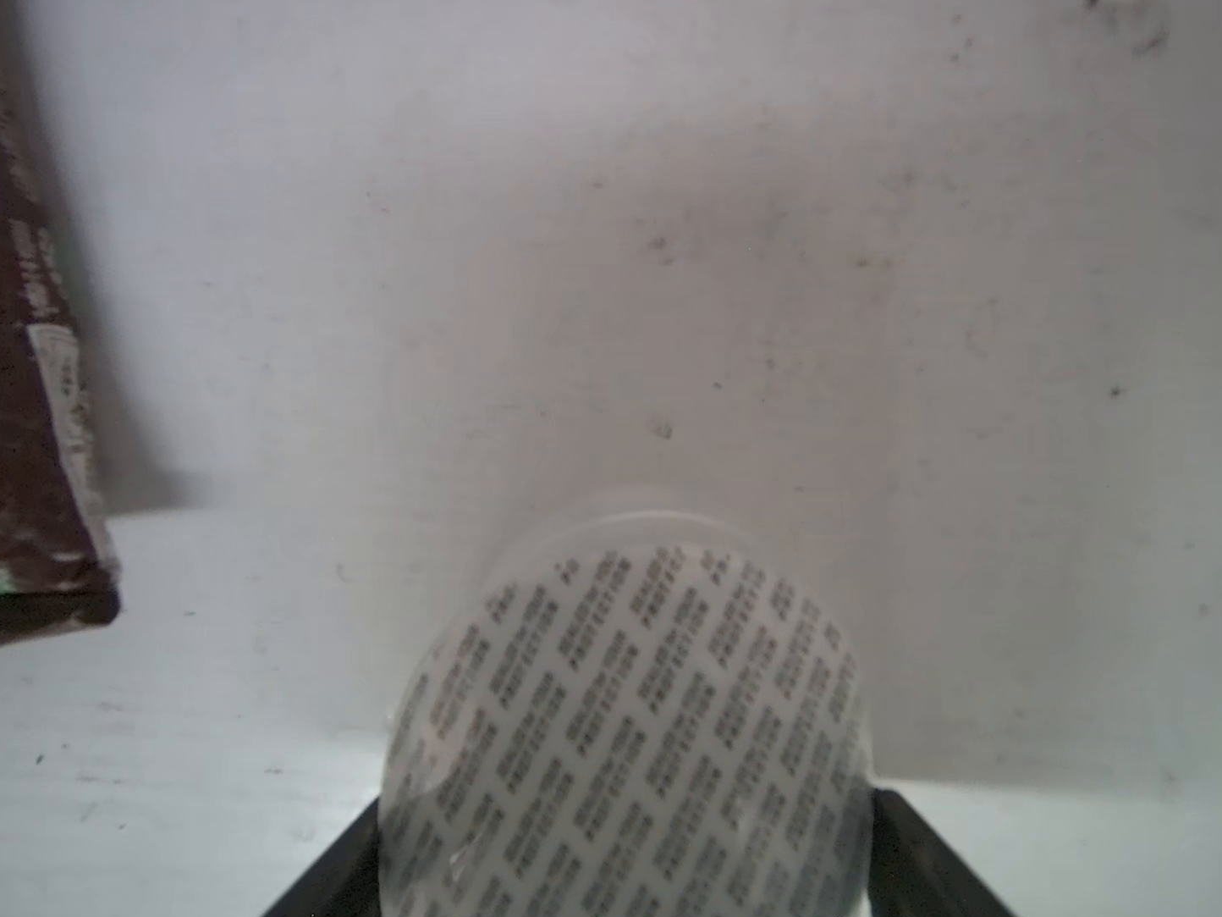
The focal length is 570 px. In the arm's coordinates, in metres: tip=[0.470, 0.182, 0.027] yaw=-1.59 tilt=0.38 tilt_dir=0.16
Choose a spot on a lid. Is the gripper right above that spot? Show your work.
Lid: at (631, 785)
Going straight down, the gripper lands at: (642, 819)
Offset right in the picture ≈ 0.001 m
Offset up in the picture ≈ 0.018 m
Picture right, in the arm's axes = (cos(yaw), sin(yaw)) = (cos(-1.59), sin(-1.59)) = (-0.019, -1.000)
Picture up, in the arm's axes = (-sin(yaw), cos(yaw)) = (1.000, -0.019)
Move = offset right × picture right + offset up × picture up = 0.001 × (-0.019, -1.000) + 0.018 × (1.000, -0.019) = (0.018, -0.001) m
Goal = tip + move = (0.470, 0.182) + (0.018, -0.001) = (0.488, 0.181) m
Length of the move = √(0.018² + (-0.001)²) = 0.018 m
Lined up (within 0.02 m)? 0.018 < 0.02, so yes
